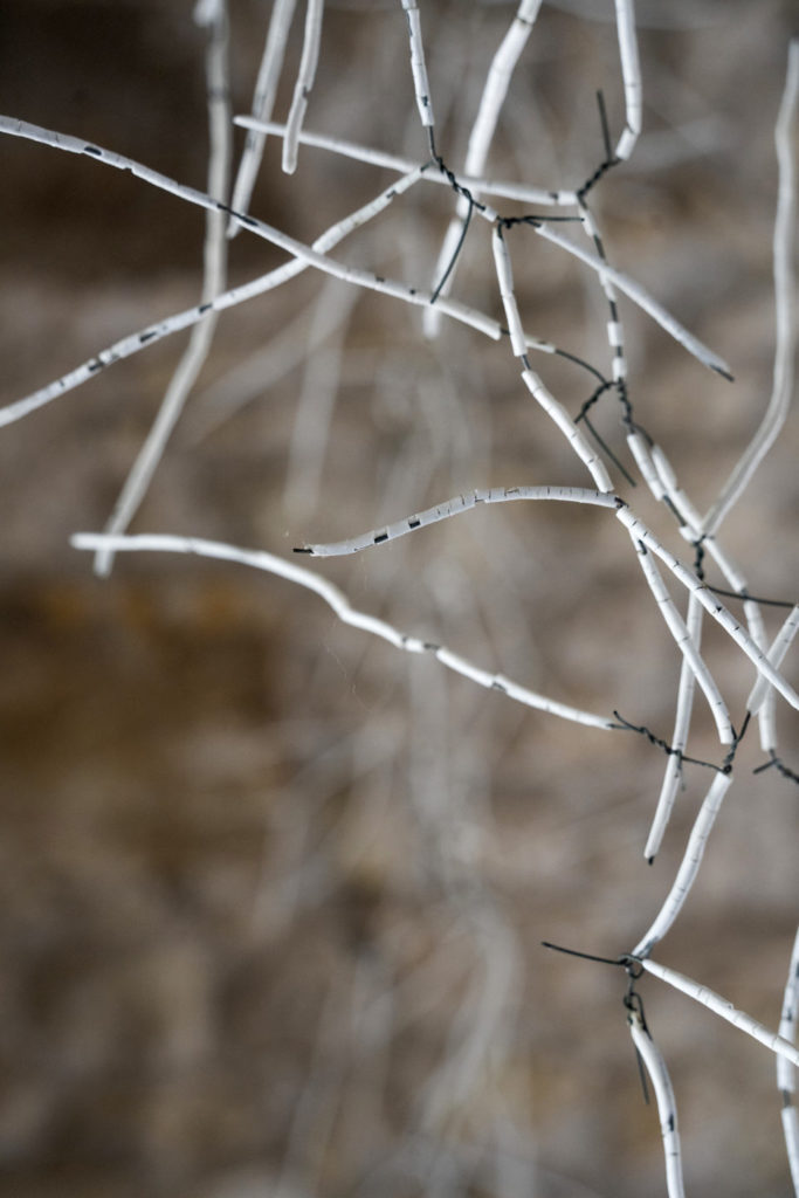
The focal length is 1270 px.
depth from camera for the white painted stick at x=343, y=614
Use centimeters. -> Roughly 44.2 cm.
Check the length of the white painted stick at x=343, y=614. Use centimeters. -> Roughly 20.0 cm.
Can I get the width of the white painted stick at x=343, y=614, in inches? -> Roughly 0.3 in.
